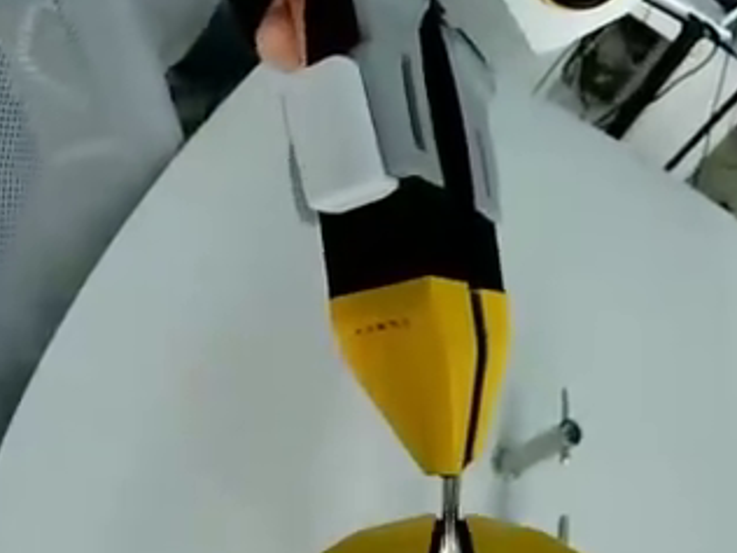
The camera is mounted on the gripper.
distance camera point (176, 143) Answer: ~0.321 meters
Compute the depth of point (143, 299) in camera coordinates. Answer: ~0.249 meters
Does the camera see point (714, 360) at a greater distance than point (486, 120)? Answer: Yes
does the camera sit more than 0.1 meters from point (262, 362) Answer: Yes
